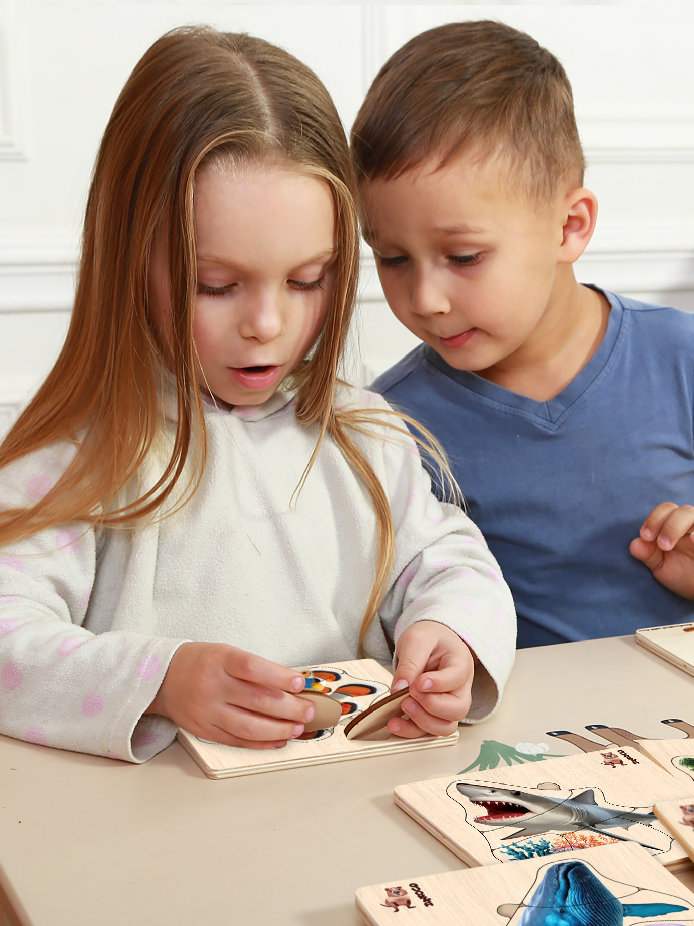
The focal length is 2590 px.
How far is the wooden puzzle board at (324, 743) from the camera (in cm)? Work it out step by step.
Edges: (202, 769), (458, 732)
Physical size ~ 14.7 cm
Apparent size = sqrt((458 - 202)**2 + (769 - 732)**2) = 259 px
Distance = focal length * physical size / apparent size = 2590 * 14.7 / 259 = 147.0 cm
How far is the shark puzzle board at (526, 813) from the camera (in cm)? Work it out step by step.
Edges: (394, 795), (693, 793)
Physical size ~ 16.2 cm
Apparent size = sqrt((693 - 394)**2 + (795 - 793)**2) = 299 px
Distance = focal length * physical size / apparent size = 2590 * 16.2 / 299 = 140.3 cm
